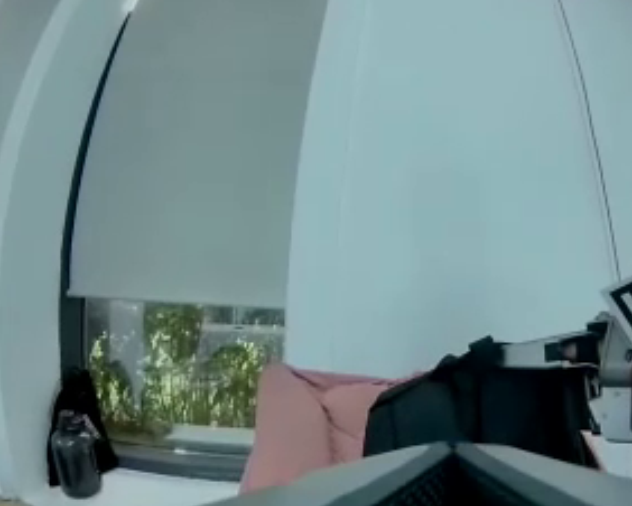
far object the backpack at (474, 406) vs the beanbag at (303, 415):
The beanbag.
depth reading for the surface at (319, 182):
737 mm.
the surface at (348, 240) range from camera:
732 mm.
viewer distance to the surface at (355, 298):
716 mm.
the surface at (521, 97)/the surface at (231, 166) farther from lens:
The surface at (231, 166).
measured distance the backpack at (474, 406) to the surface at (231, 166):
898 mm.
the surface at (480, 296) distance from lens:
683 mm.
